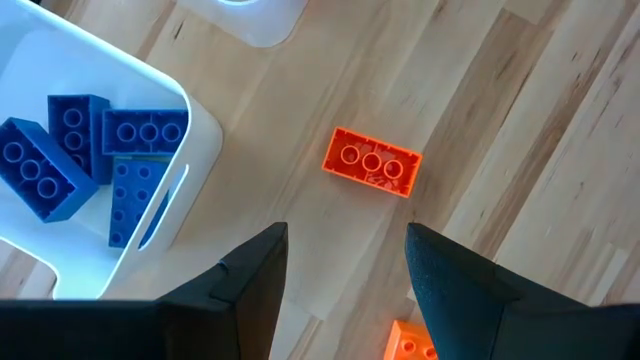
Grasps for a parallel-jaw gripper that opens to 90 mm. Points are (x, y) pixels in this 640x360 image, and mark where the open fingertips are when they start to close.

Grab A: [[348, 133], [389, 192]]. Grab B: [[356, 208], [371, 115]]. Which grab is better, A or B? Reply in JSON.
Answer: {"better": "B", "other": "too_narrow"}

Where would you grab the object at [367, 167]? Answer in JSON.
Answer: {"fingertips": [[358, 197], [380, 128]]}

